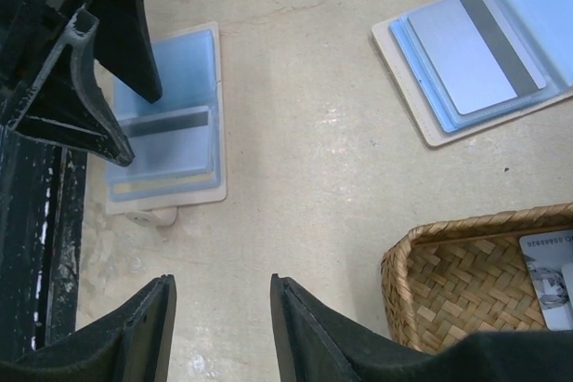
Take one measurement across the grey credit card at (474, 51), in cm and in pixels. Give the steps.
Actual size ≈ 5.4 cm
Edges: (437, 71), (513, 31)
Apparent size = √((513 - 437)² + (71 - 31)²) = 86 px
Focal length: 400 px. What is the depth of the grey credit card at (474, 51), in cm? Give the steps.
Distance = focal length × actual size / apparent size = 400 × 5.4 / 86 = 25.1 cm
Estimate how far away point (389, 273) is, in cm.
21.4
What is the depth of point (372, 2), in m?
0.313
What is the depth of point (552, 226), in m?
0.226
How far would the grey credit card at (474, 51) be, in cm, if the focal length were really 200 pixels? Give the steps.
Distance = focal length × actual size / apparent size = 200 × 5.4 / 86 = 12.6 cm
